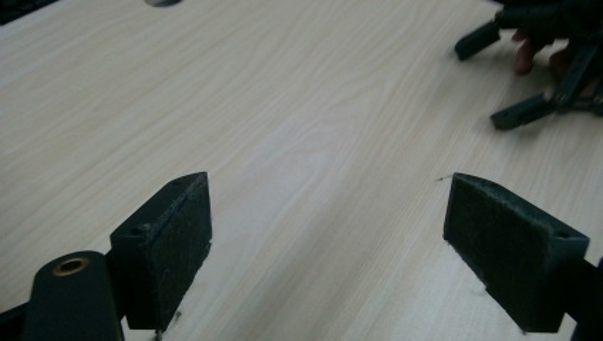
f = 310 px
Are the camera and the spot at (347,216) separated by more than 20 inches? Format: JSON
=> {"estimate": false}
Check if the spot at (88,37) is closer to camera than the spot at (300,249). Format: JSON
=> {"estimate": false}
Find the real distance, not the image one, between the spot at (347,216) and the spot at (411,54). Report lengths in inches. Format: JSON
=> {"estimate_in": 8.0}
Camera-to-spot at (329,196) range? Report lengths in inches. Format: JSON
=> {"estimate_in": 9.3}
Estimate depth: the spot at (411,54). Report lengths in inches. Format: JSON
=> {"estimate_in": 12.9}
How much distance separates the camera from the spot at (309,267)? Report lengths in inches. Format: JSON
=> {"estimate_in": 8.2}
How far off is the spot at (511,20) from whoever took this picture? Report lengths in inches. Format: JSON
=> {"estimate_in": 11.4}
